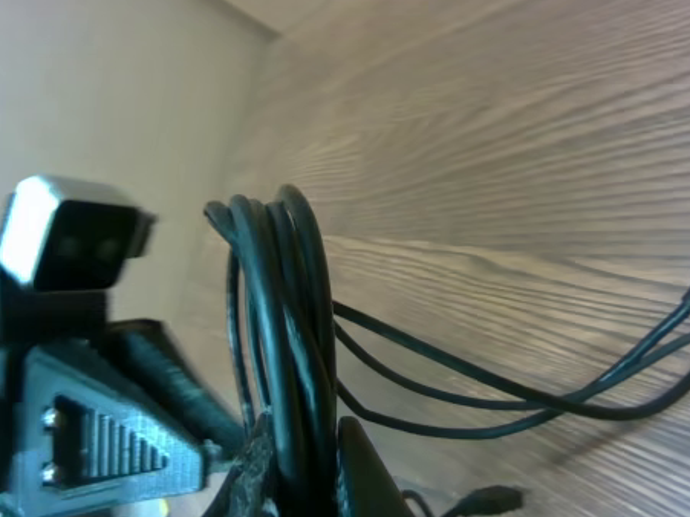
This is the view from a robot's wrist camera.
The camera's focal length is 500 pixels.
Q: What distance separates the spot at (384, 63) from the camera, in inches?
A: That's 22.4 in.
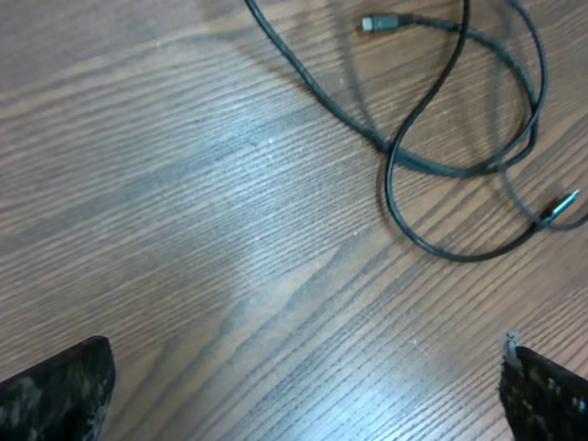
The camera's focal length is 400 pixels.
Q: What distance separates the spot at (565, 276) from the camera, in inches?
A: That's 11.5 in.
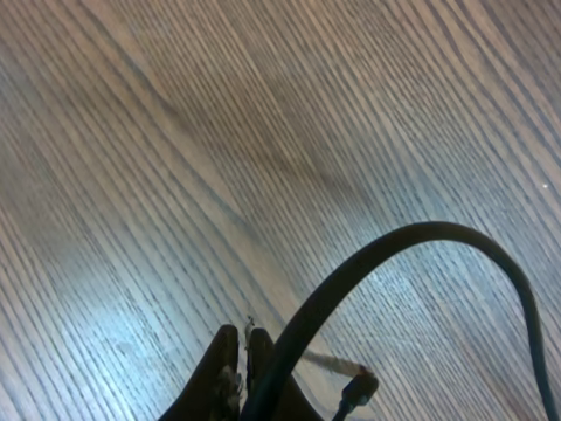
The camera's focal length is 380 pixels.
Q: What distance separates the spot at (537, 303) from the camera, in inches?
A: That's 8.2 in.
